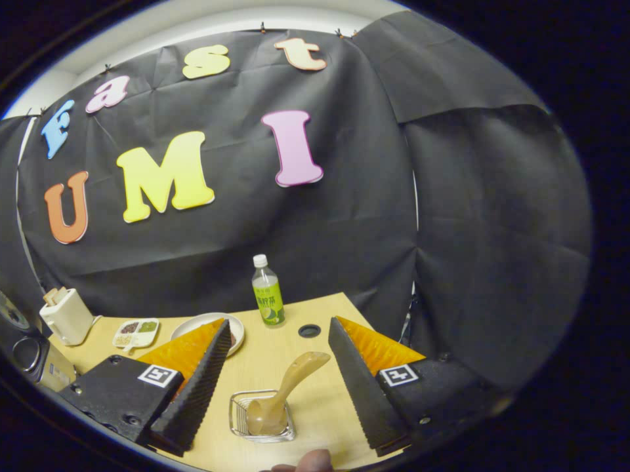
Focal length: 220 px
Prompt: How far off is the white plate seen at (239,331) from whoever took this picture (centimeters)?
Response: 44.2

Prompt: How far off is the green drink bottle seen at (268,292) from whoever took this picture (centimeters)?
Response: 44.4

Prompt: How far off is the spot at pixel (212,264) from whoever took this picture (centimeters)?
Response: 64.4

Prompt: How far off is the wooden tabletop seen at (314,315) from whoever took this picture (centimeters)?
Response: 51.8

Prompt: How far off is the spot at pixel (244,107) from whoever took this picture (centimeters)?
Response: 59.8

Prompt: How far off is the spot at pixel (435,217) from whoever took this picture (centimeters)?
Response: 69.9

